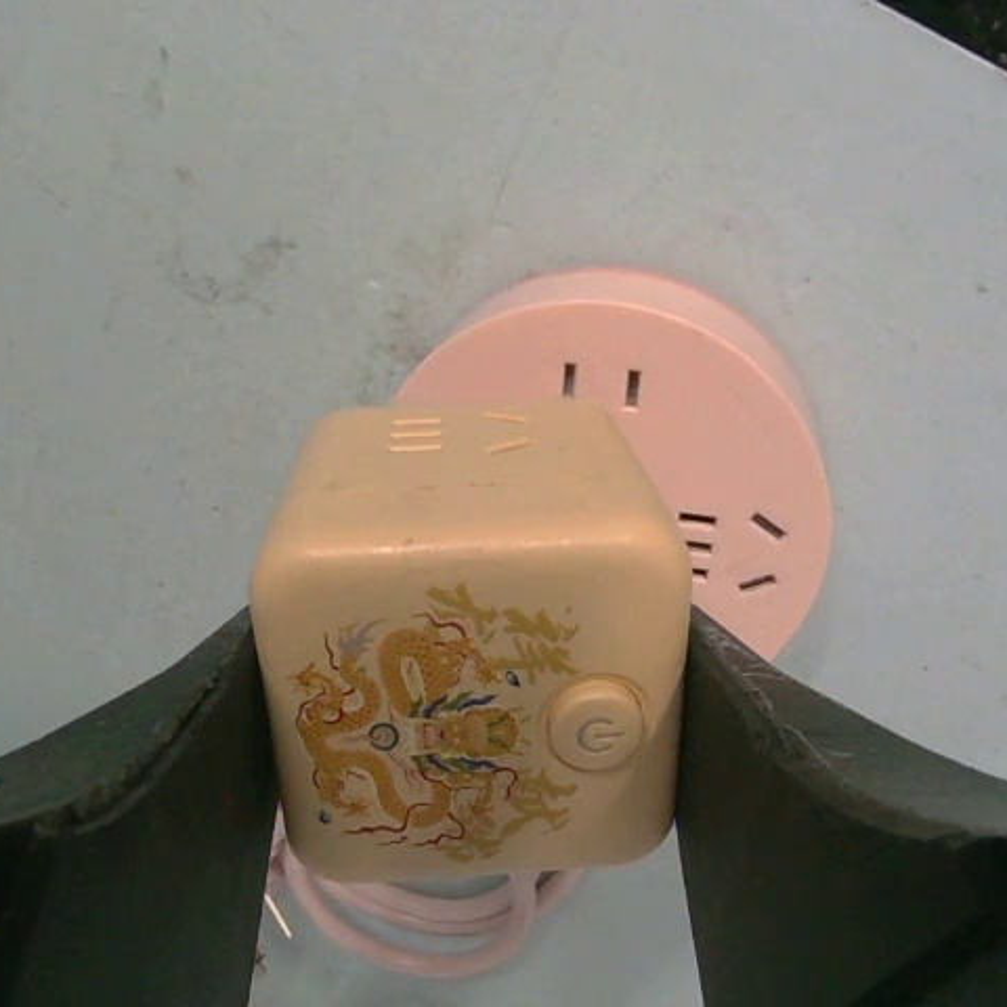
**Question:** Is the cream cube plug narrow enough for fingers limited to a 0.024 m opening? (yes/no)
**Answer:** no

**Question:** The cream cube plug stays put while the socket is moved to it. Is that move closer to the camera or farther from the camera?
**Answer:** closer

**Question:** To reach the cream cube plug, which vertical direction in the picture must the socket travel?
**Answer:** down

